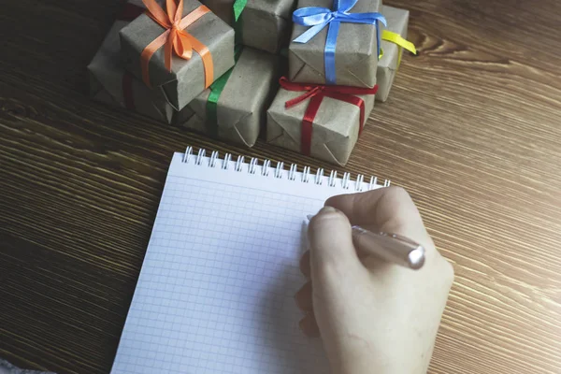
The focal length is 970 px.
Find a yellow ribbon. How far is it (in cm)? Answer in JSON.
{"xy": [399, 44], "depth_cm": 74.8}
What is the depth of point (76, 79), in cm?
76.9
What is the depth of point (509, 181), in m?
0.725
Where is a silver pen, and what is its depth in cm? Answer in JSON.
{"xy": [388, 247], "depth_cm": 58.1}
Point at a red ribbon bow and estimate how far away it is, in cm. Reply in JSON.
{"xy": [317, 102], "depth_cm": 72.7}
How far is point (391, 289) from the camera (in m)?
0.595
